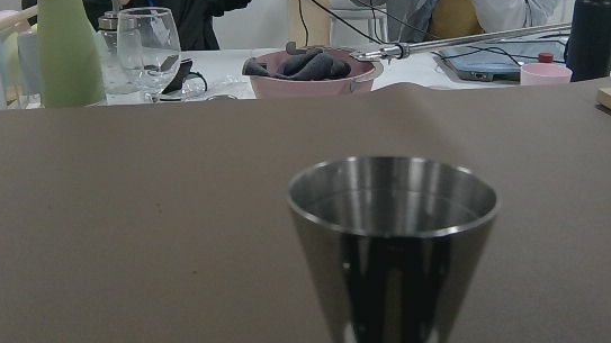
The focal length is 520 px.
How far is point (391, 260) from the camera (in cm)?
11.6
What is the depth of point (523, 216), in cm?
37.5
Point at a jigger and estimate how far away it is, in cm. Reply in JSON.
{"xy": [401, 214], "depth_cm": 14.3}
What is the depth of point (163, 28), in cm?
66.5
